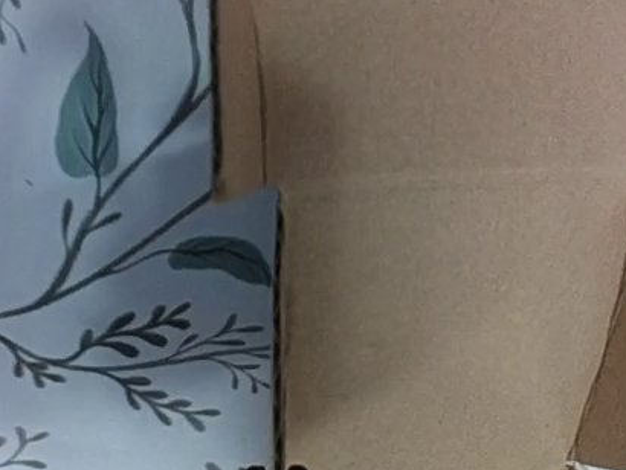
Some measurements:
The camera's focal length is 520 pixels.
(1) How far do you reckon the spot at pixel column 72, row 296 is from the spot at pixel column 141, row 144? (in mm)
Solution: 38 millimeters.
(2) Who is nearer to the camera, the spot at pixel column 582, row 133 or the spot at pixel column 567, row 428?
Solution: The spot at pixel column 582, row 133.
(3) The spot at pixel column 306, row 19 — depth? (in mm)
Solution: 93 millimeters.
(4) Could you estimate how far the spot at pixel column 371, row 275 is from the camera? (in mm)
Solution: 109 millimeters.
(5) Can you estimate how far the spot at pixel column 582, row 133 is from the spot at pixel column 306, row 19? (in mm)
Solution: 74 millimeters.
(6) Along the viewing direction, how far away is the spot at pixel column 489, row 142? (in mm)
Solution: 110 millimeters.
